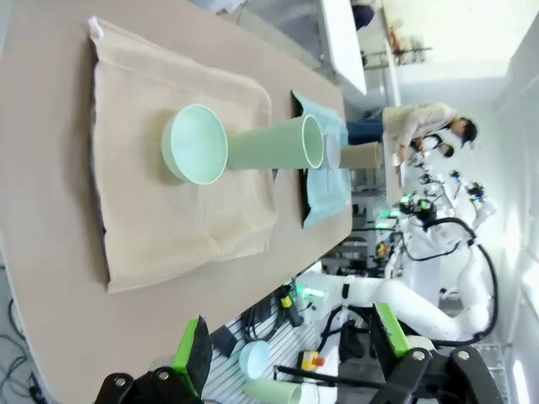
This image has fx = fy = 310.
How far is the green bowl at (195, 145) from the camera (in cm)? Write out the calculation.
True size ≈ 12.1 cm
Opposite edges: (194, 103), (194, 183)
Size in the image = 183 - 103 = 80 px
Distance from the camera = focal length · true size / size in the image = 310 · 12.1 / 80 = 46.9 cm
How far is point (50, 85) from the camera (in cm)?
28.0
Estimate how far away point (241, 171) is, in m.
0.59
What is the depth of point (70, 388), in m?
0.29
